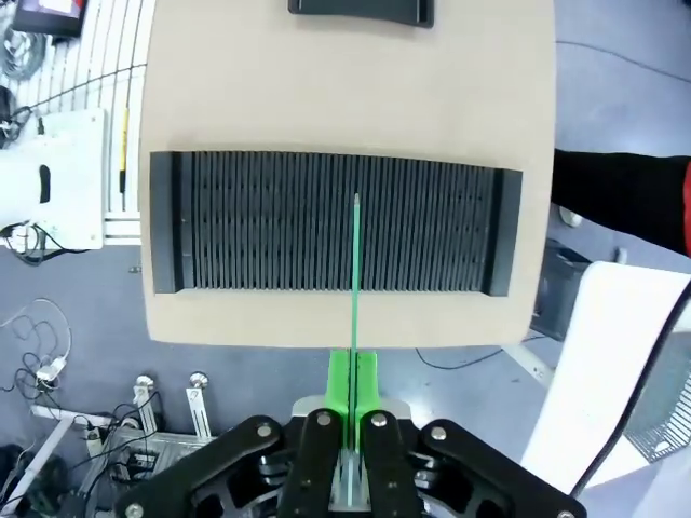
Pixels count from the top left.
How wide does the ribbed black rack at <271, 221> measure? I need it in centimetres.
It measures about 17.6 cm.

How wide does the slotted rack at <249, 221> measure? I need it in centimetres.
It measures about 17.7 cm.

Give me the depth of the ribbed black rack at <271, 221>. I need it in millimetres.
Estimated at 476 mm.

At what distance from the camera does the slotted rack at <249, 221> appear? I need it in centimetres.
It's roughly 47.3 cm from the lens.

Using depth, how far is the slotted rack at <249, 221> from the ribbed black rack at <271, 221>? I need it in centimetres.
About 2.7 cm, straight-line.

